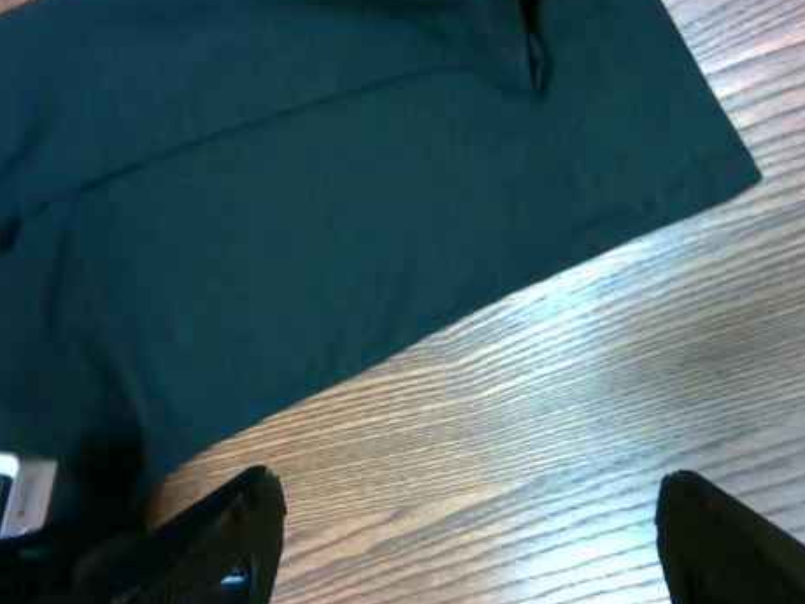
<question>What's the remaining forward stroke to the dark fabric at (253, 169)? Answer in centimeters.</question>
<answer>approx. 25.9 centimeters</answer>
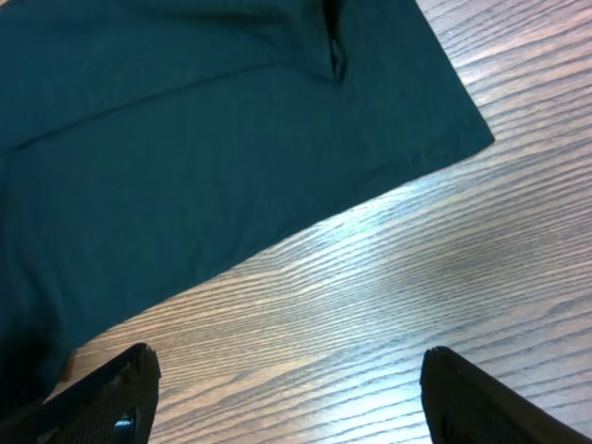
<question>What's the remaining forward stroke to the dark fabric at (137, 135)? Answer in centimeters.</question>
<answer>approx. 25.9 centimeters</answer>
